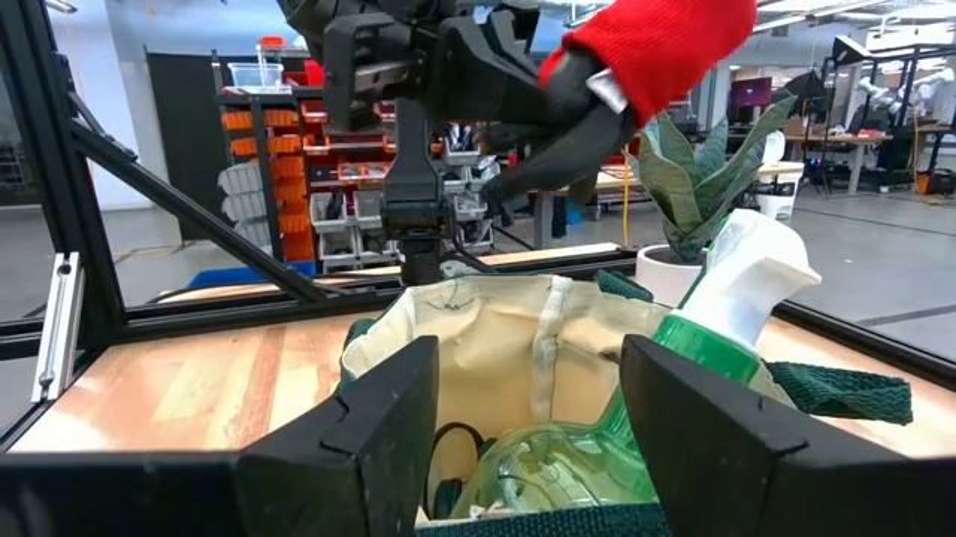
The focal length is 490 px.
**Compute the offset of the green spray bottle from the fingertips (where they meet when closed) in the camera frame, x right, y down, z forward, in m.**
[0.019, 0.051, 0.065]

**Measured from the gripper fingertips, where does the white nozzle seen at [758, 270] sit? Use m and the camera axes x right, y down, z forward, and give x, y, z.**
[0.085, -0.019, 0.058]

